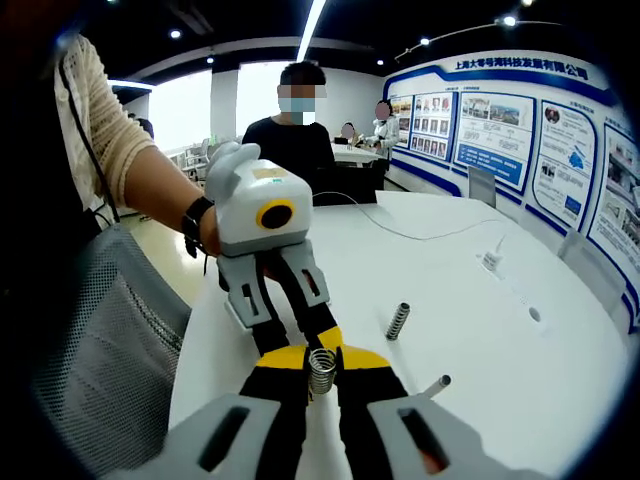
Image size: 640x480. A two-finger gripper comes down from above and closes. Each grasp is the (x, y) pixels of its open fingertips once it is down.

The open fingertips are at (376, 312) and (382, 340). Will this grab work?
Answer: No

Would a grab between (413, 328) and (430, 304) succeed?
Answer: No

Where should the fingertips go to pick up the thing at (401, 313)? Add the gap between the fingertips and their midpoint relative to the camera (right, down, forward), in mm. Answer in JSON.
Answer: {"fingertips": [[383, 320], [412, 326]], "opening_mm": 37, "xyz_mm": [87, 90, 227]}

